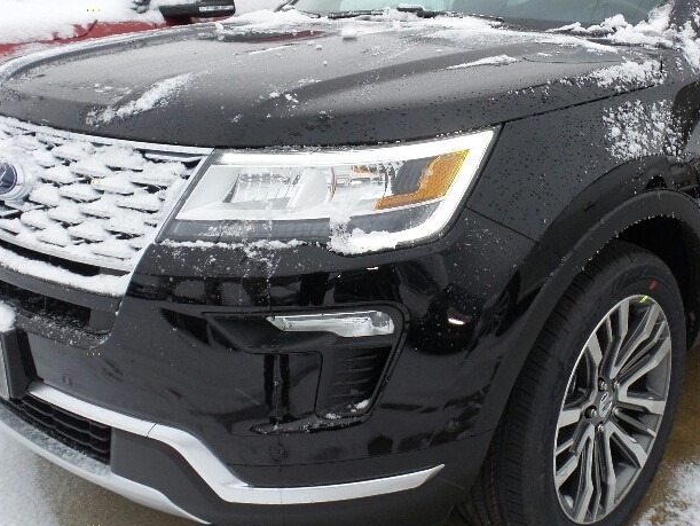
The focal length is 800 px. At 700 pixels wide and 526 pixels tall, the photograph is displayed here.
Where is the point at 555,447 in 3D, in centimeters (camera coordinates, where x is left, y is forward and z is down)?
(-46, 177, 41)

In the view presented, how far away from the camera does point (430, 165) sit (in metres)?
1.50

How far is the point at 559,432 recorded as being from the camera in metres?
1.84

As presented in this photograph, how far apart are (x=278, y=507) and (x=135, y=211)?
623mm

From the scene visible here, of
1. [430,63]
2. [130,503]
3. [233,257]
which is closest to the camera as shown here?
[233,257]

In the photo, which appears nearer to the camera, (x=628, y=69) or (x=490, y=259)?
(x=490, y=259)

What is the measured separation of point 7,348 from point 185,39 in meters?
0.95

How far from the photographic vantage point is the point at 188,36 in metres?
2.29

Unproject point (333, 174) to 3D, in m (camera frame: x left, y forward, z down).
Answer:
(0.03, 1.49, -0.16)

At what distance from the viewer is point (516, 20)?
234 centimetres

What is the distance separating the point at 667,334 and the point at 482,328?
2.64 feet

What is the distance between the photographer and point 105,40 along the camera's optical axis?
7.52 ft

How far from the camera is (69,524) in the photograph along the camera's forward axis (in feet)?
7.31

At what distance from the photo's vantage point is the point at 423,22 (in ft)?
7.66

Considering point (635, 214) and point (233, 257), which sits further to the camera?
point (635, 214)

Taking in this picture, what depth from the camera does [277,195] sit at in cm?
150

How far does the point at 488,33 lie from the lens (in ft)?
6.88

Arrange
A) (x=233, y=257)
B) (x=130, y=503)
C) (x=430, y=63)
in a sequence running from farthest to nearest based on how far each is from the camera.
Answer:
(x=130, y=503), (x=430, y=63), (x=233, y=257)

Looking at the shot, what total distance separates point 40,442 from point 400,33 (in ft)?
4.35

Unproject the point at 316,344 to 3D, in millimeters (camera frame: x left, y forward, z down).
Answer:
(57, 1460, 145)

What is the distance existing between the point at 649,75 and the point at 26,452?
207 cm

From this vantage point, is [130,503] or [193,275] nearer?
[193,275]

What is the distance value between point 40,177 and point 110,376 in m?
0.47
